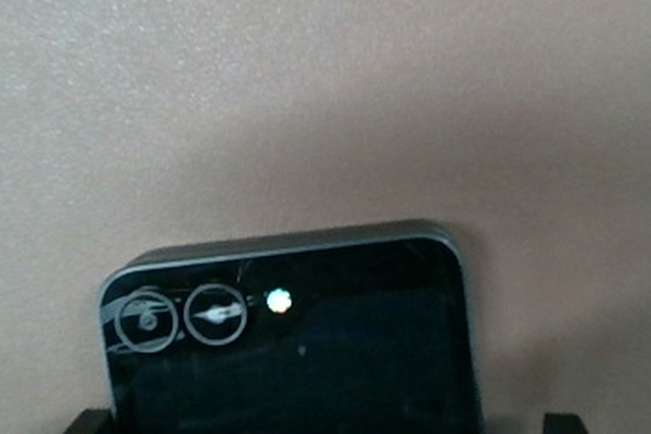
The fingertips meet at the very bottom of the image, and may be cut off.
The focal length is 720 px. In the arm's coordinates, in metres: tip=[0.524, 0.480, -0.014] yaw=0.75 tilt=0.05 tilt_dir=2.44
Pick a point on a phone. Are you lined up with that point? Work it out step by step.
Phone: at (299, 421)
Going straight down, the gripper lands at: (337, 430)
Gap right in the picture ≈ -0.005 m
Gap up in the picture ≈ 0.013 m
Picture right, in the arm's axes = (cos(yaw), sin(yaw)) = (cos(0.75), sin(0.75)) = (0.732, 0.682)
Picture up, in the arm's axes = (-sin(yaw), cos(yaw)) = (-0.682, 0.732)
Move = gap right × picture right + gap up × picture up = -0.005 × (0.732, 0.682) + 0.013 × (-0.682, 0.732) = (-0.013, 0.006) m
Target = tip + move = (0.524, 0.480) + (-0.013, 0.006) = (0.511, 0.486) m
Distance to move = √((-0.013)² + 0.006²) = 0.014 m
Lined up (within 0.02 m)? 0.014 < 0.02, so yes
